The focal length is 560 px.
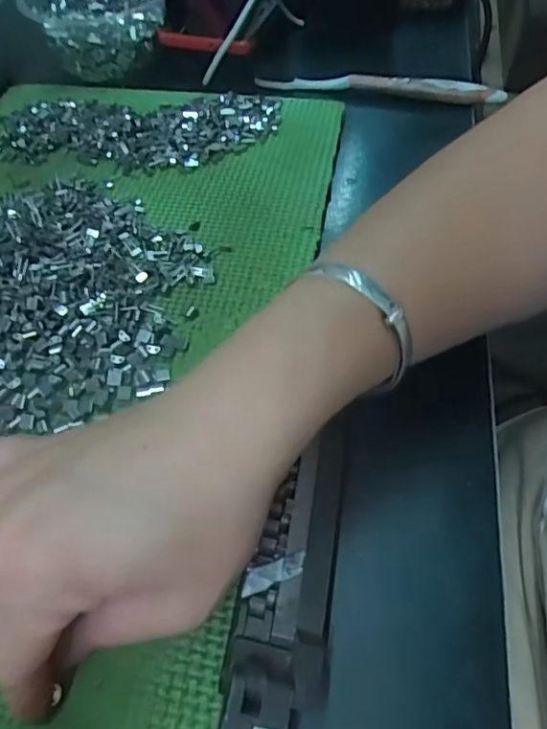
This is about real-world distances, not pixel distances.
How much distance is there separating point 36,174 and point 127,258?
0.368ft

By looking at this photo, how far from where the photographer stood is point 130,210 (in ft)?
1.105

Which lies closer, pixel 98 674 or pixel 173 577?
pixel 173 577

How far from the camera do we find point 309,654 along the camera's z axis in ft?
0.598

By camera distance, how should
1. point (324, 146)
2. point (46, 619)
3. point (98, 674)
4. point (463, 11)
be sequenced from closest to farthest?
point (46, 619)
point (98, 674)
point (324, 146)
point (463, 11)

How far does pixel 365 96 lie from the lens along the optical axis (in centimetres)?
42.0

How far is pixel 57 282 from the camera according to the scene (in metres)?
0.289

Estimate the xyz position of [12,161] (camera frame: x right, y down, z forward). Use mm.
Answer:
(-177, -138, 383)

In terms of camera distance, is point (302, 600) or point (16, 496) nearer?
point (16, 496)

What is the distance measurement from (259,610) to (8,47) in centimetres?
46.4

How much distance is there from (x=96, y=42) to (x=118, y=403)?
1.011 ft

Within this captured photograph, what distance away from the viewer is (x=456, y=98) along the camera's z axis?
41.0cm

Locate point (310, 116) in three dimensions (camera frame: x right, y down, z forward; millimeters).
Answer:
(26, -174, 394)

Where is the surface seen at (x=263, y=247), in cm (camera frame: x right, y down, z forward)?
(-0.5, -6.6, 31.6)

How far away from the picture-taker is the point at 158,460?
0.156 meters

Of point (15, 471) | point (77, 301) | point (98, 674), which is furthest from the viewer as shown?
point (77, 301)

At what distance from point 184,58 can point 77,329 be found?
0.892 feet

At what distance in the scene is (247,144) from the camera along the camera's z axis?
0.378 metres

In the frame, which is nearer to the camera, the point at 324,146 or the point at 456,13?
the point at 324,146

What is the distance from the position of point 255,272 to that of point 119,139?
0.154m

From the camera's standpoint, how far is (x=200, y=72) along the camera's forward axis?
1.423 feet

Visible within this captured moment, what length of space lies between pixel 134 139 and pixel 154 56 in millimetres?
105

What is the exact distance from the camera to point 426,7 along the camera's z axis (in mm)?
488
